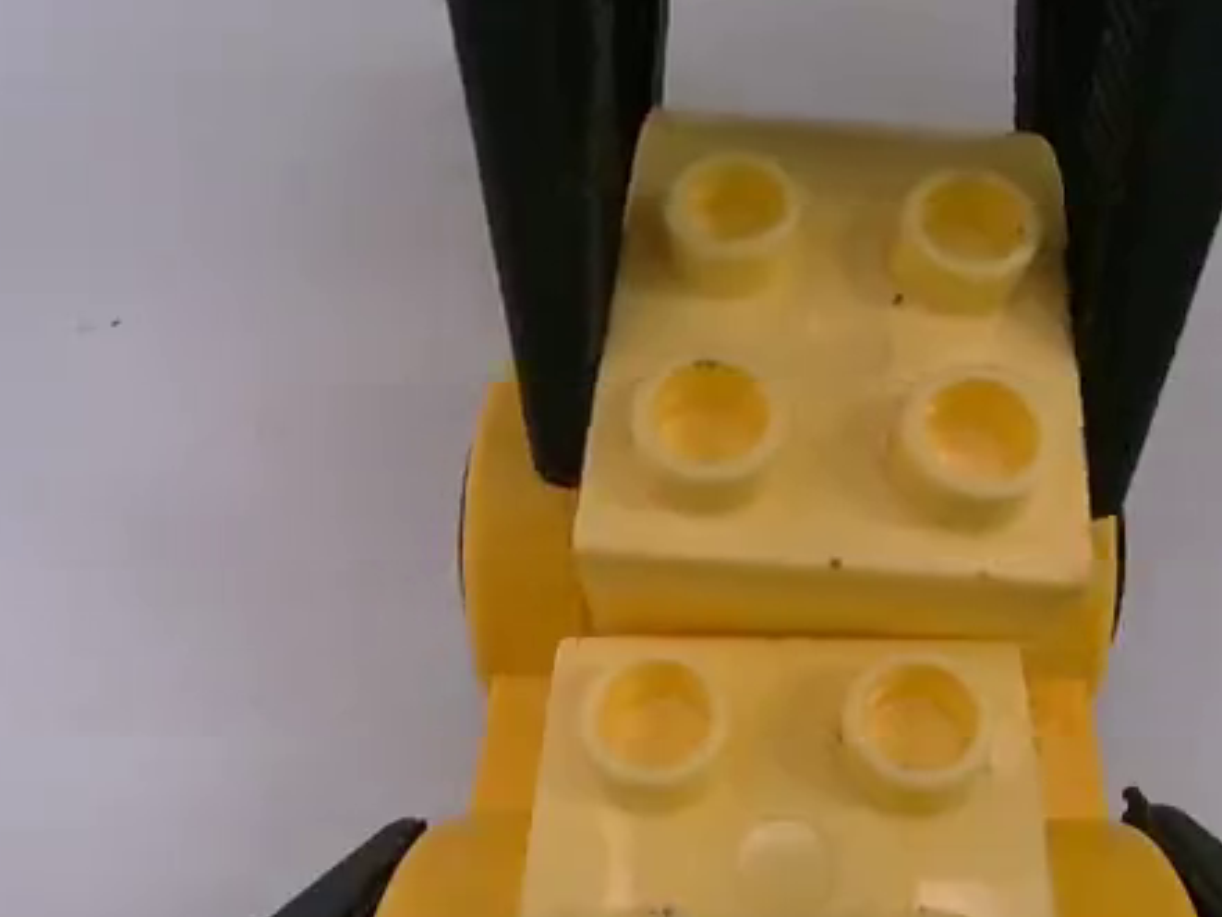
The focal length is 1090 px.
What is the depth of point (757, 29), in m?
0.186
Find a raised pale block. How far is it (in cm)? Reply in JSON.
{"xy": [832, 361], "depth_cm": 7.2}
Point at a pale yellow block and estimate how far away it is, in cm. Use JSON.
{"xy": [788, 849], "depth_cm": 6.2}
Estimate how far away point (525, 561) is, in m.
0.088
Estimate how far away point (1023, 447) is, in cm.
7.0
